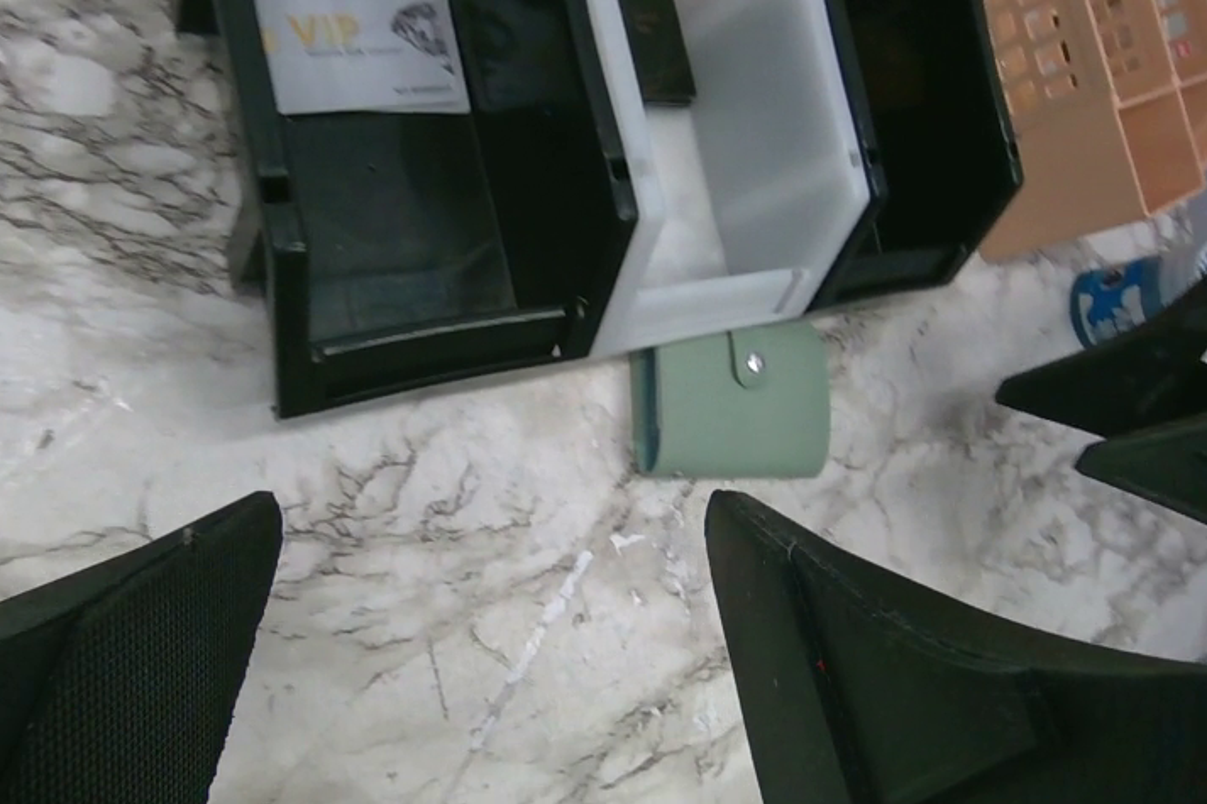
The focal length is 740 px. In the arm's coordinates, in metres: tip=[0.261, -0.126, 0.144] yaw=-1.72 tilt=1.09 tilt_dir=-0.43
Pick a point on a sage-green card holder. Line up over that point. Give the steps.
Sage-green card holder: pixel (733, 388)
Where the gripper would land: (333, 513)
Offset right in the image: about 0.175 m
Offset up in the image: about 0.057 m
Image right, in the arm's axes = (cos(yaw), sin(yaw)) = (cos(-1.72), sin(-1.72)) = (-0.149, -0.989)
Image up, in the arm's axes = (-sin(yaw), cos(yaw)) = (0.989, -0.149)
Move = offset right * image right + offset up * image up = 0.175 * (-0.149, -0.989) + 0.057 * (0.989, -0.149) = (0.030, -0.182) m
New position = tip + move = (0.261, -0.126) + (0.030, -0.182) = (0.291, -0.308) m
Length of the move = sqrt(0.030^2 + (-0.182)^2) = 0.184 m
Lined up to begin with (within 0.02 m)? 0.184 >= 0.02, so no
